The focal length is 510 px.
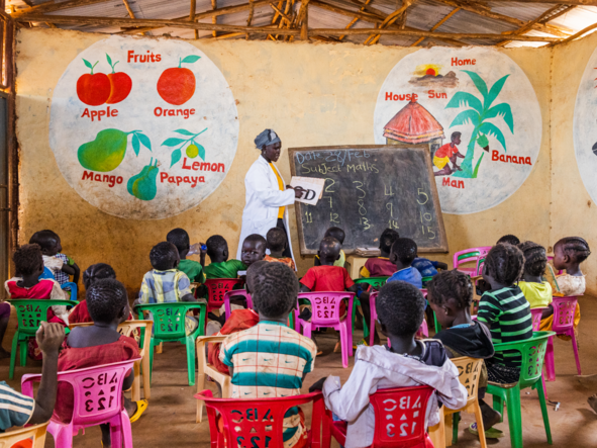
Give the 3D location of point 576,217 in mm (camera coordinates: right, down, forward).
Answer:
(3627, -79, 6691)

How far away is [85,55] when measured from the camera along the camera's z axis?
621cm

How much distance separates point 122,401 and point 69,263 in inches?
112

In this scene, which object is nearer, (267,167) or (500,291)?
(500,291)

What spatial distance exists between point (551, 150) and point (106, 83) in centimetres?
596

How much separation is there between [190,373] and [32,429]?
74.4 inches

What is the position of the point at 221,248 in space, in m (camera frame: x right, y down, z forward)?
(-0.63, 0.20, 4.21)

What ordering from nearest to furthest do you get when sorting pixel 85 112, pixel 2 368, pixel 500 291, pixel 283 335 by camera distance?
1. pixel 283 335
2. pixel 500 291
3. pixel 2 368
4. pixel 85 112

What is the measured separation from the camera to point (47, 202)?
244 inches

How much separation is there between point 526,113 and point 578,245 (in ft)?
13.4

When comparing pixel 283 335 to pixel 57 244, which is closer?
pixel 283 335

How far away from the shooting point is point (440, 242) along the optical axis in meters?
6.31

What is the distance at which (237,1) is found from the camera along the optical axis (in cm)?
857

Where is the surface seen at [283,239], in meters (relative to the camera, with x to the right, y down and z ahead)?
(-0.12, 0.12, 3.98)

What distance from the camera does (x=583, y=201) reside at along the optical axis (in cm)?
656

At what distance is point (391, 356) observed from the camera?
1630 millimetres

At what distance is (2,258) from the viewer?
5833mm

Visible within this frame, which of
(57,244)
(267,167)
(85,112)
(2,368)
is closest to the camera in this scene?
(2,368)

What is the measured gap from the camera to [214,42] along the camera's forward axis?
21.2 ft

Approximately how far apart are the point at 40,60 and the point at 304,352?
5860mm

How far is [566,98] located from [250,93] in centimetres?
418

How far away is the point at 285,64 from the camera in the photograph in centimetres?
657

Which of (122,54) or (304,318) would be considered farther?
(122,54)
